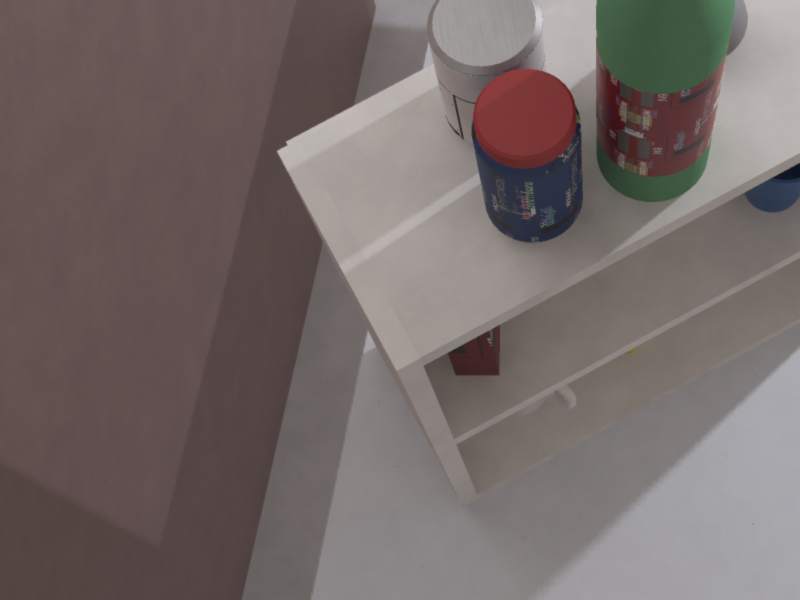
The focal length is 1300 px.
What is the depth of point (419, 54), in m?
2.23
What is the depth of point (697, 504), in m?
1.27
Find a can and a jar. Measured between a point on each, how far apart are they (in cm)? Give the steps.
Can: pixel (481, 49), depth: about 81.9 cm
Jar: pixel (529, 154), depth: about 76.9 cm
Gap across the image: about 7.6 cm
Depth gap = 81.9 - 76.9 = 5.0 cm
Total distance = sqrt(gap across the image^2 + depth gap^2) = sqrt(7.6^2 + 5.0^2) = 9.1 cm
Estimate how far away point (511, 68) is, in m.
0.82
